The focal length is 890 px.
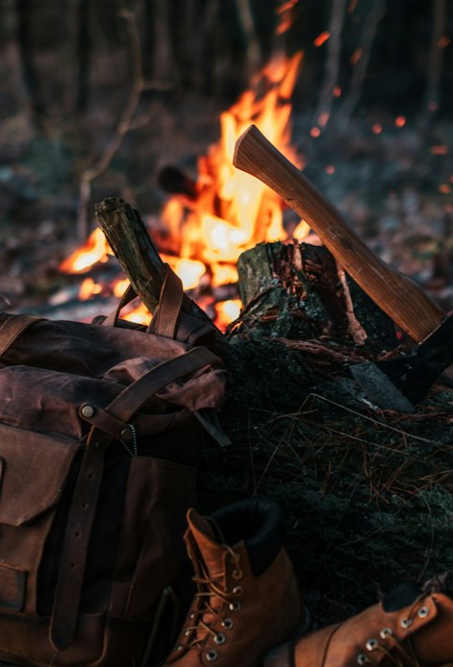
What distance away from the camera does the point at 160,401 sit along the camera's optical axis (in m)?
2.63

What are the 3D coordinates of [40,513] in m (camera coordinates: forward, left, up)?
(2.51, 0.52, -0.50)

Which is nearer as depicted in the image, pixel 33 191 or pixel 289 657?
pixel 289 657

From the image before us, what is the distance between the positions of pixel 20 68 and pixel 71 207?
4570 mm

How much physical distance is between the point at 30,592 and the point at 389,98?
13.2m

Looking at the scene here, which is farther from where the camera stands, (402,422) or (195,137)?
(195,137)

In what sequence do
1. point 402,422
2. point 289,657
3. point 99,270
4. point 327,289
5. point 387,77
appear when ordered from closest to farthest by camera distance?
1. point 289,657
2. point 402,422
3. point 327,289
4. point 99,270
5. point 387,77

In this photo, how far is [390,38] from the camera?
613 inches

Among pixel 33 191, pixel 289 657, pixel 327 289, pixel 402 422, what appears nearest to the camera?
pixel 289 657

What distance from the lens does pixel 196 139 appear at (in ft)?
35.8

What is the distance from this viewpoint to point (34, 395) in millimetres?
2657

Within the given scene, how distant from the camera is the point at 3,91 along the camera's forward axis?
15.4 meters

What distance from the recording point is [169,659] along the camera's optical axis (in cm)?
251

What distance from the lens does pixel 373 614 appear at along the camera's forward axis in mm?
2392

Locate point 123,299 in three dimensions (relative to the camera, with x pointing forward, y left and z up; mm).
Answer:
(3187, 367, 123)

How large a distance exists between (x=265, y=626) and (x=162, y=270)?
1.41 metres

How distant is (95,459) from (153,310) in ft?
2.25

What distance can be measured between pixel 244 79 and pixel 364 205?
6.96 m

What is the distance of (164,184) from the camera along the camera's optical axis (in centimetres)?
483

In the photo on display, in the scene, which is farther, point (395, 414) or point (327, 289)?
point (327, 289)

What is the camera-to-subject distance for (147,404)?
262cm

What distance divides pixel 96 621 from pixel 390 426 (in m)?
1.10

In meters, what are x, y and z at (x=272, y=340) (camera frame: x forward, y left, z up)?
(3.18, -0.17, -0.03)
